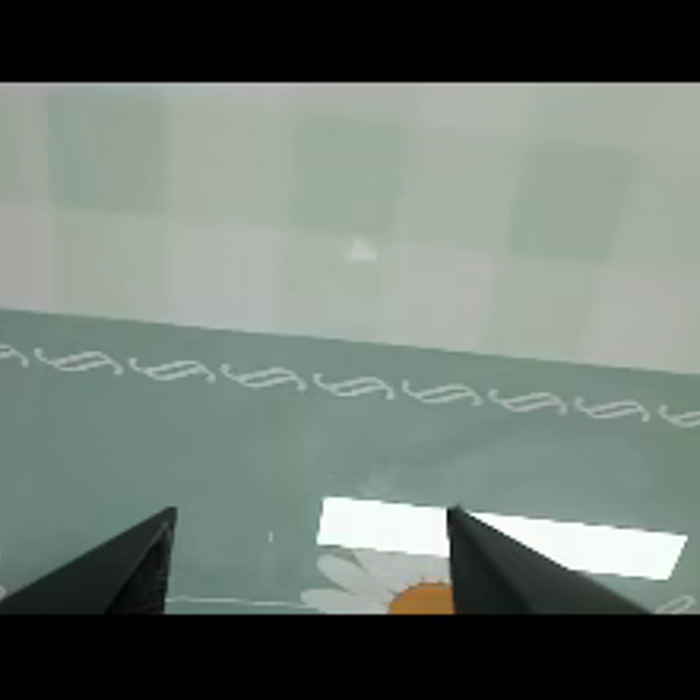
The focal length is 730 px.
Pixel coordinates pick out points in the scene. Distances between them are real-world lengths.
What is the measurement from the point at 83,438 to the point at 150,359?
1.79 inches

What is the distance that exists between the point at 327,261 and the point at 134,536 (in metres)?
0.137

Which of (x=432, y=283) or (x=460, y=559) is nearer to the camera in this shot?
(x=460, y=559)

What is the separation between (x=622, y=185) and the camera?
10.68 inches

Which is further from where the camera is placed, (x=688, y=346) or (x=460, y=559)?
(x=688, y=346)

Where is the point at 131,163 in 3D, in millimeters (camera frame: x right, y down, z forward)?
(-75, -64, 250)

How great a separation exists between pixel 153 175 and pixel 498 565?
17.5 cm

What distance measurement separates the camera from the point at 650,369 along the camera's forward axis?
29.8cm

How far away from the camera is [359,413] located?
295 millimetres

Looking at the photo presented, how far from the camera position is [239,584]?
322mm

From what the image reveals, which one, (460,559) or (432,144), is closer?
(460,559)

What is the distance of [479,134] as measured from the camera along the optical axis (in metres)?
0.260

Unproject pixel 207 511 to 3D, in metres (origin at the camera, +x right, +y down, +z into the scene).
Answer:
(-0.061, 0.069, 0.306)

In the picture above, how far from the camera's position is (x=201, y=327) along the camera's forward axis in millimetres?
275

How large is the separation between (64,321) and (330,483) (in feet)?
0.412

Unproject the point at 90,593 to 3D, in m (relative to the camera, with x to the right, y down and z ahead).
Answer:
(-0.049, 0.046, 0.134)

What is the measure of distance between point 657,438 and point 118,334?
22.3 centimetres

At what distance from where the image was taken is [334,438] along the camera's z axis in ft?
0.978

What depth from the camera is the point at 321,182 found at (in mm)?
260

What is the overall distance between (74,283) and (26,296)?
0.73 inches

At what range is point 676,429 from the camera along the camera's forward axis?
0.310 m
